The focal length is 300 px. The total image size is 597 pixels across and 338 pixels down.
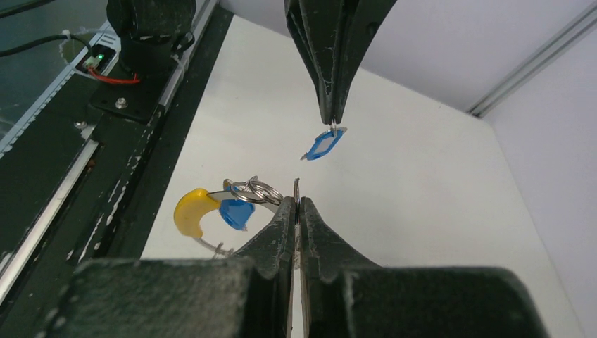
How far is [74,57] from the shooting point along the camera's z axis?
15.97 inches

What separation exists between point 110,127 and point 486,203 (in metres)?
0.658

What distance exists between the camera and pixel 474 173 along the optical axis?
0.641m

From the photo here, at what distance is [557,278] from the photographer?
0.562m

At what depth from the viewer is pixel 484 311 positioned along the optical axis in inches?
1.21

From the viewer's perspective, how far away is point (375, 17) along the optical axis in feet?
0.496

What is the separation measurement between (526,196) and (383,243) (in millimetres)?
434

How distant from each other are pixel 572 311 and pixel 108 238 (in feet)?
2.405

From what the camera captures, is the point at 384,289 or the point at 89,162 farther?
the point at 89,162

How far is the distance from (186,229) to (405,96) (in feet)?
2.108

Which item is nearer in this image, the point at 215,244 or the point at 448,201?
the point at 215,244

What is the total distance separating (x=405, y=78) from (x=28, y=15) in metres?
0.750

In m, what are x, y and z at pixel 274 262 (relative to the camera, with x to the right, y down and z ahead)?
(-0.007, 0.023, 0.074)

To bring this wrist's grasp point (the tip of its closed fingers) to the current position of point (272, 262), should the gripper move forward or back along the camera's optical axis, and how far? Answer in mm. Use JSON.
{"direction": "back", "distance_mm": 75}

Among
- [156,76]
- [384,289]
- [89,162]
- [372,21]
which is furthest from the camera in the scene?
[156,76]

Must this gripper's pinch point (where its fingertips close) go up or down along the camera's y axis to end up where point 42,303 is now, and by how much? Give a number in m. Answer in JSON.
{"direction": "down", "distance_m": 0.099}

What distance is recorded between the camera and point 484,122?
794mm

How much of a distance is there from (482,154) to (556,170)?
5.42 inches

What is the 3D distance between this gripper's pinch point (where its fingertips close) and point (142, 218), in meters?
0.261

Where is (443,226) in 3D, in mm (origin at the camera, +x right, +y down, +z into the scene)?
(244, 98, 517)

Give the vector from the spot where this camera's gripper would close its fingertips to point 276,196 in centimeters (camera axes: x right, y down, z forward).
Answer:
(-1.1, -0.3, 0.5)

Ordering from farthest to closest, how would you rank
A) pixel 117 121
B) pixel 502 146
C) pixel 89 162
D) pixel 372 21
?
pixel 502 146, pixel 117 121, pixel 89 162, pixel 372 21

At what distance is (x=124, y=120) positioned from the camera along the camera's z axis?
0.386 metres

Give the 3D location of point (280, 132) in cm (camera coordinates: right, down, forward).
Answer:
(-3.3, -6.0, 48.6)

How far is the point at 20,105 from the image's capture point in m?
0.341

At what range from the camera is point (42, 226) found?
11.40 inches

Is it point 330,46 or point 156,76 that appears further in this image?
point 156,76
